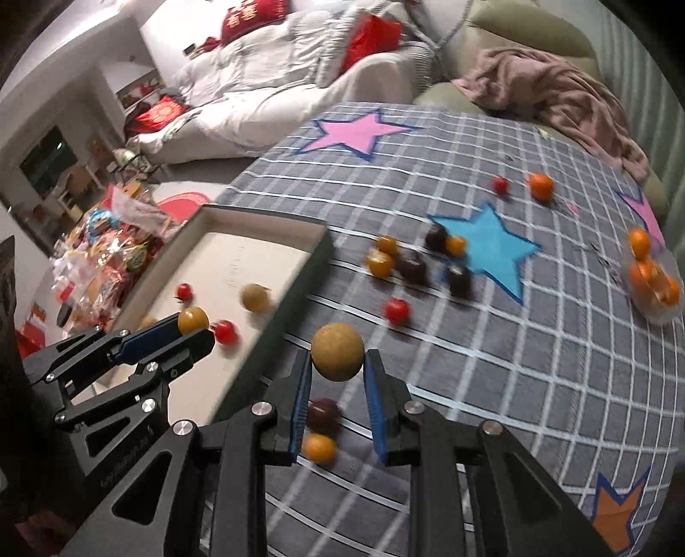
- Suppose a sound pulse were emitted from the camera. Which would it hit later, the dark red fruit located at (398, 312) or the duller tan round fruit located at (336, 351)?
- The dark red fruit.
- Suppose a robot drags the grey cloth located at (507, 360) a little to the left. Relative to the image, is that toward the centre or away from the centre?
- Toward the centre.
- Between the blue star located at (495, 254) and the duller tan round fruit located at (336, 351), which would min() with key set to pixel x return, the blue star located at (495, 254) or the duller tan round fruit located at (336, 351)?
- The duller tan round fruit.
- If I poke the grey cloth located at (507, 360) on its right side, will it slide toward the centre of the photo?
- Yes.
